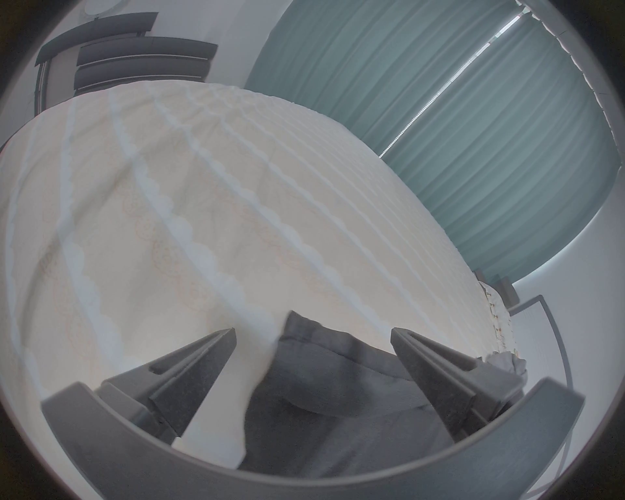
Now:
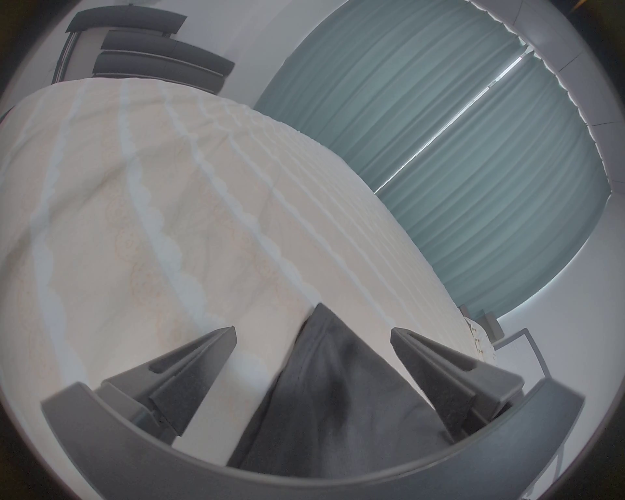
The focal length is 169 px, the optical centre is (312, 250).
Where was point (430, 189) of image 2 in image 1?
[438, 149]
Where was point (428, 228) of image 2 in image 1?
[439, 189]
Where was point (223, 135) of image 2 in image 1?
[215, 120]
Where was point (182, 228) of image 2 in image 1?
[190, 208]
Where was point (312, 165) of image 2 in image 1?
[309, 134]
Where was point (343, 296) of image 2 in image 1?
[343, 255]
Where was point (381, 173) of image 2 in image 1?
[386, 135]
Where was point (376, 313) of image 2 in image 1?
[379, 271]
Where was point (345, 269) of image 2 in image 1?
[346, 230]
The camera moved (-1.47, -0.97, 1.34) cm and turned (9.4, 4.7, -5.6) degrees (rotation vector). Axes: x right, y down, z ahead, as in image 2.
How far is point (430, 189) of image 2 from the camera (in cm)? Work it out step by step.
Match in image 1: (438, 149)
Lens distortion: too large to triangulate
Estimated depth ≈ 107.2 cm
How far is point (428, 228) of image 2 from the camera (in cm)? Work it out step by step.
Match in image 1: (439, 189)
Lens distortion: too large to triangulate
Estimated depth ≈ 116.3 cm
